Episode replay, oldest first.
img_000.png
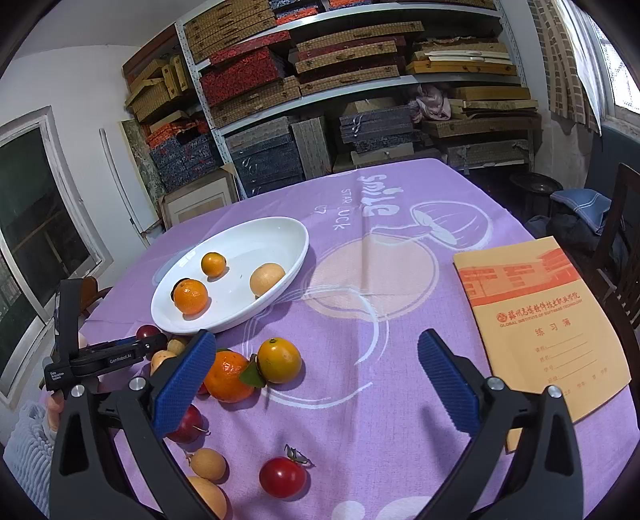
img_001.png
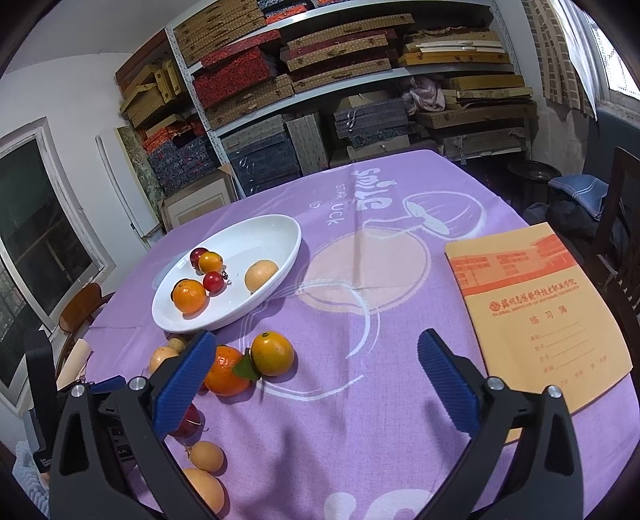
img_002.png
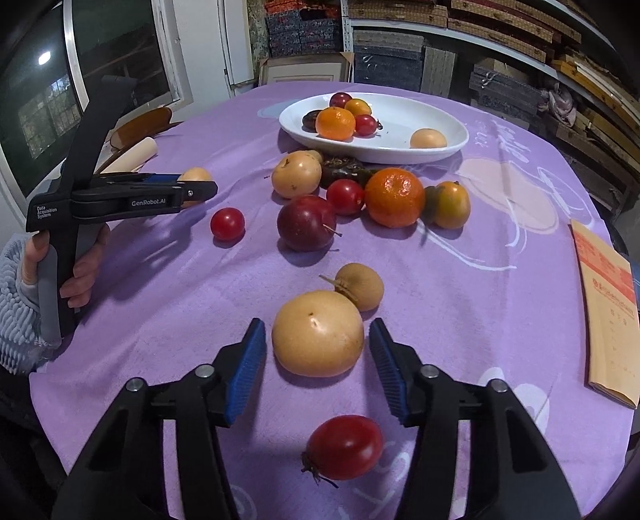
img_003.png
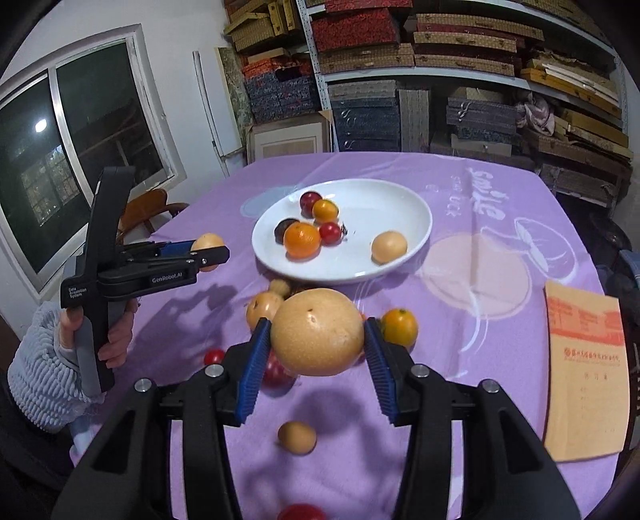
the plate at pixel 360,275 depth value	24.5 cm
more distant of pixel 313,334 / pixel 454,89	pixel 454,89
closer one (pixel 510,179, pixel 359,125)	pixel 510,179
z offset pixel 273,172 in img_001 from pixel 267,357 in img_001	118.9 cm
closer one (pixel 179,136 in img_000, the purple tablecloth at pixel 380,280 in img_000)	the purple tablecloth at pixel 380,280 in img_000
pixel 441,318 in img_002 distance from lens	13.6 cm
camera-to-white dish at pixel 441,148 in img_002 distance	20.3 cm
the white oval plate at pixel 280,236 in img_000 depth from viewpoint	38.9 cm
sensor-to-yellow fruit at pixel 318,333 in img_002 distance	10.2 cm
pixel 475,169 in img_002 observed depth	24.7 cm
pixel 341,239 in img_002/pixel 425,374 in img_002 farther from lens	pixel 341,239 in img_002
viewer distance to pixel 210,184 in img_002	20.8 cm
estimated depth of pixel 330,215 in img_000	44.7 cm
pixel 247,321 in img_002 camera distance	14.5 cm
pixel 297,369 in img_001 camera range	20.0 cm
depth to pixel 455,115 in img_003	93.9 cm
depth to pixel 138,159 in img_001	130.2 cm
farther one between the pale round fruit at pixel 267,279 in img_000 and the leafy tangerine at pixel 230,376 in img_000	the pale round fruit
